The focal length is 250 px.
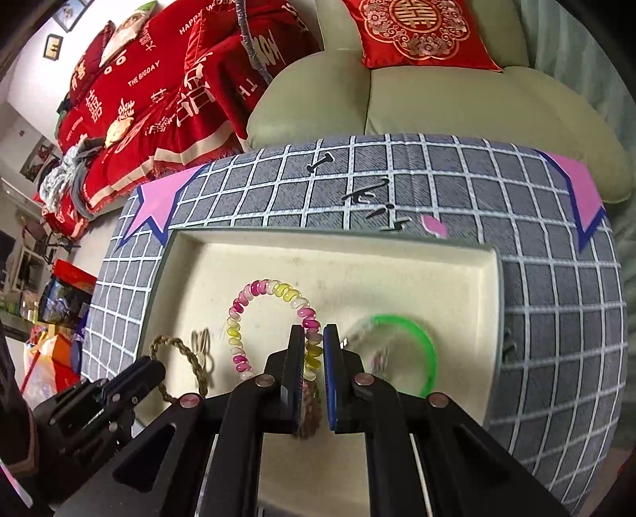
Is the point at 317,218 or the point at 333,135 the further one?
the point at 333,135

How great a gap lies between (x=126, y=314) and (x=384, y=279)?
32.4 cm

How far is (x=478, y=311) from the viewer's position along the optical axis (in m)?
0.150

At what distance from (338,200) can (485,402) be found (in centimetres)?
20.0

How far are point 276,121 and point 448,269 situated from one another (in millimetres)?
409

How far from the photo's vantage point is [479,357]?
13.5 centimetres

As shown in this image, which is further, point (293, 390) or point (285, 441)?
point (285, 441)

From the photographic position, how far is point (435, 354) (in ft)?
0.492

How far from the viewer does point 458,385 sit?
13.7cm

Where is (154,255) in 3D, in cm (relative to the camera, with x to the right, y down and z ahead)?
(-20.9, -2.2, 27.7)

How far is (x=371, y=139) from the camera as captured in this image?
0.233 meters

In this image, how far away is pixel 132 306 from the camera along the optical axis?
26.2cm

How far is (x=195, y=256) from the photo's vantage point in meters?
0.246

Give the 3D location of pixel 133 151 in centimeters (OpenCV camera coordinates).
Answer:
(-76.3, -51.8, 74.8)

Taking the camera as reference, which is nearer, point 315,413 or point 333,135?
point 315,413

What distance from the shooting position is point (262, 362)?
0.183 m

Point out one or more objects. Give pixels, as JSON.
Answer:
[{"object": "bead bracelet", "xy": [258, 288]}]

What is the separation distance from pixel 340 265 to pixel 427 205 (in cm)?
9.4
